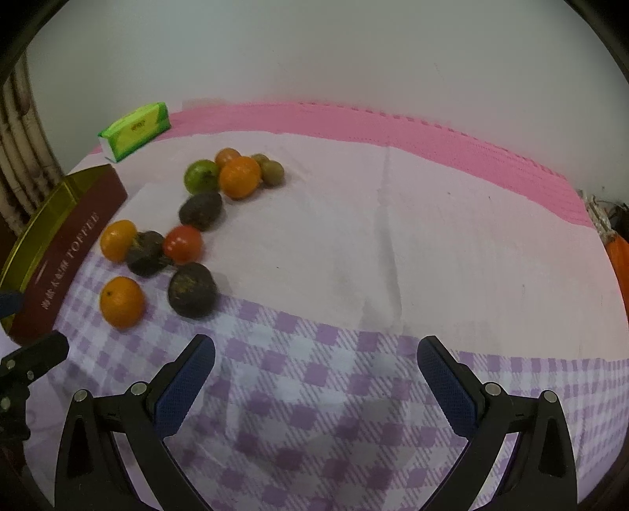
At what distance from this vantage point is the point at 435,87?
29.0 cm

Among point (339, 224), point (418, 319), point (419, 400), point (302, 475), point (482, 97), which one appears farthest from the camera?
point (482, 97)

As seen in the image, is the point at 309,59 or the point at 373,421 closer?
the point at 373,421

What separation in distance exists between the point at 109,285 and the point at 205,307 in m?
0.079

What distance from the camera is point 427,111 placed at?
0.331m

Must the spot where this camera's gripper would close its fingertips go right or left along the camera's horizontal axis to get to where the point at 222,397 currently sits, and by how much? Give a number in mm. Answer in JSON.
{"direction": "left", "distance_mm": 54}

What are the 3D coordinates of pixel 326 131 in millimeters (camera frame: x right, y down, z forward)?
(14, -189, 300)

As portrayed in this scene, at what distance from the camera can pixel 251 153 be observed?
262mm

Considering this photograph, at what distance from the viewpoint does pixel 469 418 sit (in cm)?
5.5

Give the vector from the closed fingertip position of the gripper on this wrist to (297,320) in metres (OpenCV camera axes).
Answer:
(-0.012, -0.004, 0.016)

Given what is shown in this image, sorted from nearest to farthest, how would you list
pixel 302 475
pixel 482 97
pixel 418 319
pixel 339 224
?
pixel 302 475
pixel 418 319
pixel 339 224
pixel 482 97

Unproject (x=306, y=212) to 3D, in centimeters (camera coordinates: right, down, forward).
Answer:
(-0.8, -4.5, 20.0)

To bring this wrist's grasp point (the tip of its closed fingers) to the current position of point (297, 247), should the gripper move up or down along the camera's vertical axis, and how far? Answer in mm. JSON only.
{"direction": "up", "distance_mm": 51}

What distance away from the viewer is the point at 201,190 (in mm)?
202

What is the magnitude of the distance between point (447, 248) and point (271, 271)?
0.469ft

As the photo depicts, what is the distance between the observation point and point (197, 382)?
8.4 centimetres

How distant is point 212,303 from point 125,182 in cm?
26.7

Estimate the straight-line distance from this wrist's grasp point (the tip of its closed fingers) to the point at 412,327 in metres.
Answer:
0.061

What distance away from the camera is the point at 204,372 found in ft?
0.305

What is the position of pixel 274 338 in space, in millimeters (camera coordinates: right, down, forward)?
(-24, 42, 139)

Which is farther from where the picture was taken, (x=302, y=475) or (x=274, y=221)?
(x=274, y=221)

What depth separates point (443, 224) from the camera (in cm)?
19.7

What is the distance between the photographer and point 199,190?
20.1 centimetres

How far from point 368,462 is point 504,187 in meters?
0.360

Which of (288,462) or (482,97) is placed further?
(482,97)

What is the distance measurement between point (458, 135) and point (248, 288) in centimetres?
41.6

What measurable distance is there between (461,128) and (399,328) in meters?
0.413
